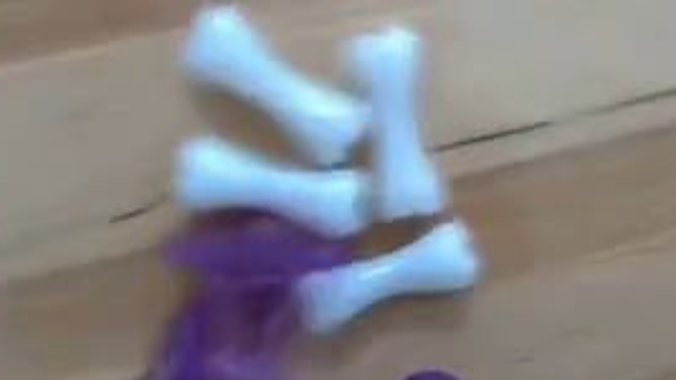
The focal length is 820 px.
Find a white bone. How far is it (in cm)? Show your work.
Position in the image: (229, 57)
Edges: (193, 28), (356, 141)
Apparent size = √((356 − 193)² + (141 − 28)²) = 198 px
True size ≈ 2.6 cm
Distance from the camera = focal length × true size ÷ apparent size = 820 × 2.6 ÷ 198 = 10.8 cm
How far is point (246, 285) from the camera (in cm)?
11.7
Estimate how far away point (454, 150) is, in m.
0.12
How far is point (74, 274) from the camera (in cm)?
11.6
